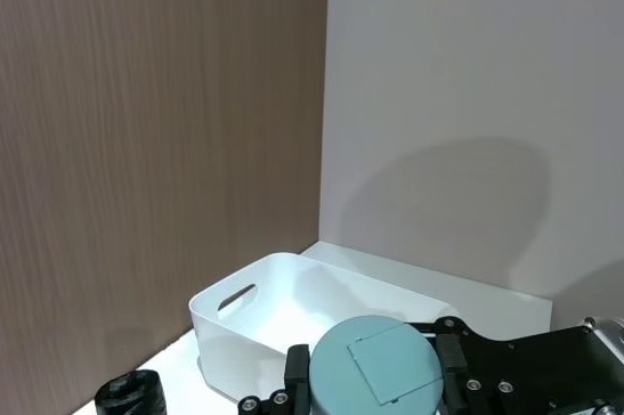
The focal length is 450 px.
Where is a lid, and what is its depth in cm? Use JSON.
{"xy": [374, 369], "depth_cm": 16.6}
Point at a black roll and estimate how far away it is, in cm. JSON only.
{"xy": [131, 401], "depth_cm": 33.1}
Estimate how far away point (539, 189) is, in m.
0.761
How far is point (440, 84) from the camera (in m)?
0.781
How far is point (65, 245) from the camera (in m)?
0.474
